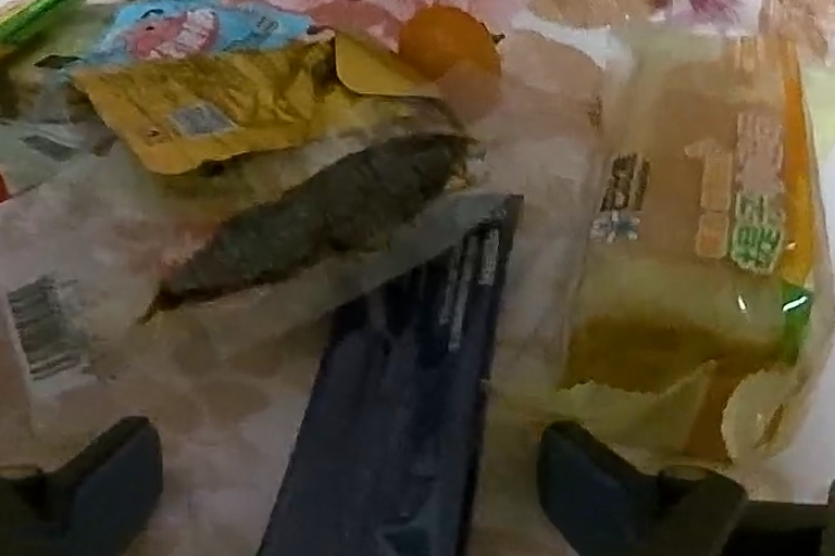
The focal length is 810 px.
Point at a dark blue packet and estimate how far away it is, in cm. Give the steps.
Pixel: (395, 411)
Endpoints: (303, 413), (483, 440)
Size in the image = √((483 - 303)² + (440 - 413)²) = 182 px
Physical size ≈ 3.5 cm
Depth = focal length · physical size / size in the image = 810 · 3.5 / 182 = 15.6 cm
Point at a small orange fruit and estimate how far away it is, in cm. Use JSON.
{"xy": [449, 41], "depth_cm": 23.6}
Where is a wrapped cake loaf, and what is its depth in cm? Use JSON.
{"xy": [710, 248], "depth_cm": 13.8}
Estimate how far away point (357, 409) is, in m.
0.153
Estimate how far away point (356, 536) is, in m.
0.129
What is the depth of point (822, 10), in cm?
24.1
